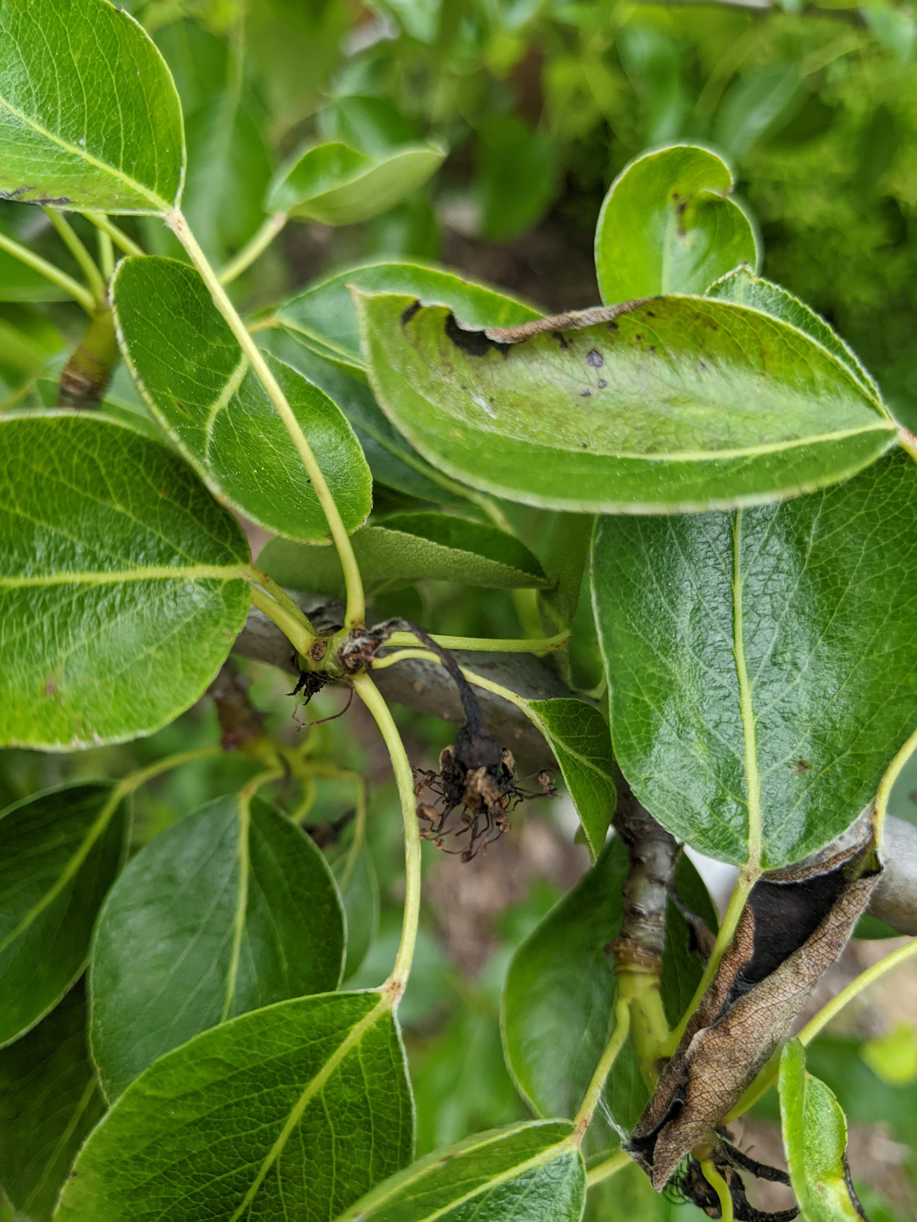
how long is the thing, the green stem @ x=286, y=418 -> 5.5 centimetres
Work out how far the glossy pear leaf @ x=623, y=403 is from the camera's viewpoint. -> 11.9 centimetres
